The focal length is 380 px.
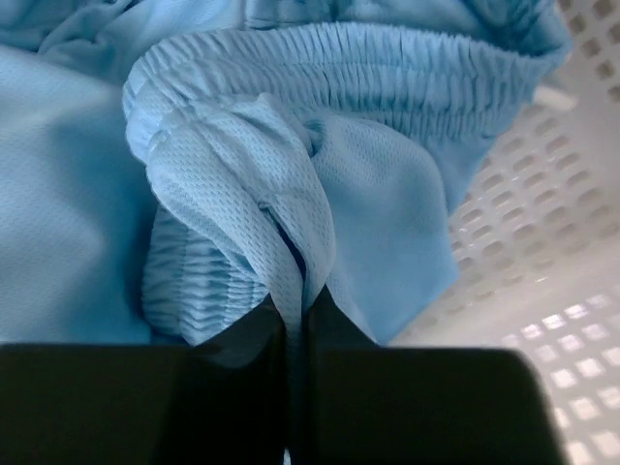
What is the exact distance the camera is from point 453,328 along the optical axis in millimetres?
204

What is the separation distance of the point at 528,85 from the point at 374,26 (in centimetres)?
6.6

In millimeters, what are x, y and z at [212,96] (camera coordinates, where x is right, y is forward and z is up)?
(-39, 139, 49)

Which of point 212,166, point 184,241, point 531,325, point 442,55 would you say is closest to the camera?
point 212,166

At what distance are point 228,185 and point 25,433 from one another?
0.314 ft

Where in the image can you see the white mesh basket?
[552, 262]

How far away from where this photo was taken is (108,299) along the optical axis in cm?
16.3

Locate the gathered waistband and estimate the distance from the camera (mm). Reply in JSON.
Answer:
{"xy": [368, 53], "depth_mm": 149}

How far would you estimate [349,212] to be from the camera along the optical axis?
5.90 inches

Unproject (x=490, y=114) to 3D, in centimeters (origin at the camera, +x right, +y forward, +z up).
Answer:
(7.1, 15.6, 4.7)

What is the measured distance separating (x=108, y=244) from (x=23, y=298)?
0.117 feet

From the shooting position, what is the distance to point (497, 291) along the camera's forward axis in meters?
0.194

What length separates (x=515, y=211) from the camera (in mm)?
184

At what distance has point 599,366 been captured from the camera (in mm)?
192

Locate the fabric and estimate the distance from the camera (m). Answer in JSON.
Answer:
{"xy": [291, 194], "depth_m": 0.121}

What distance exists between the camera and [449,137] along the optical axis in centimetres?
16.2

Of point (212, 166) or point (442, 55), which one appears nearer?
point (212, 166)

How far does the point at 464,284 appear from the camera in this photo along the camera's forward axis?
19.7cm

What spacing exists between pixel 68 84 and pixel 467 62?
167 mm

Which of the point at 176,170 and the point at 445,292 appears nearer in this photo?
the point at 176,170
